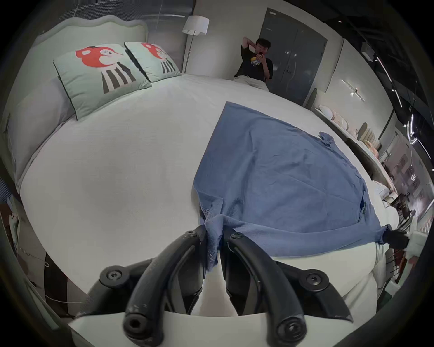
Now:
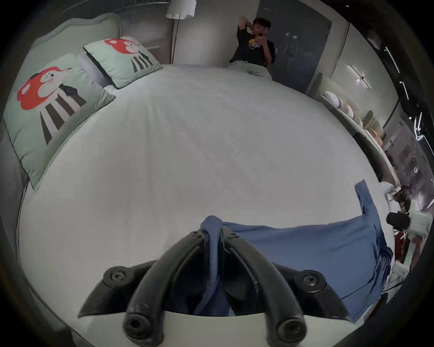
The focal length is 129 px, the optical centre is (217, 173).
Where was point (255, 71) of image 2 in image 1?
[256, 85]
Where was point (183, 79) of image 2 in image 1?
[201, 83]
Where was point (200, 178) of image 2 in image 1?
[220, 116]
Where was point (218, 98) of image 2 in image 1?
[227, 94]
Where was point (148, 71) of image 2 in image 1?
[172, 74]
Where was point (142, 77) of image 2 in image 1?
[168, 78]
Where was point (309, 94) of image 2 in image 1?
[305, 107]
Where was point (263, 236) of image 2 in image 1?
[255, 134]
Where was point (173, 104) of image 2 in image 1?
[199, 93]
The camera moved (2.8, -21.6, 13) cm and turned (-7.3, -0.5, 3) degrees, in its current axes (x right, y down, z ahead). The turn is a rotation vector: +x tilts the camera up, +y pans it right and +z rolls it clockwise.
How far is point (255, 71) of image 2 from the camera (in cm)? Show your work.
Same point in image 1: (256, 85)
Lens distortion: too large to triangulate
Depth by eye ~ 97.1 cm
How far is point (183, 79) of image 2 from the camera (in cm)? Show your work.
Same point in image 1: (201, 83)
Lens distortion: too large to triangulate
Depth by eye ~ 48.8 cm
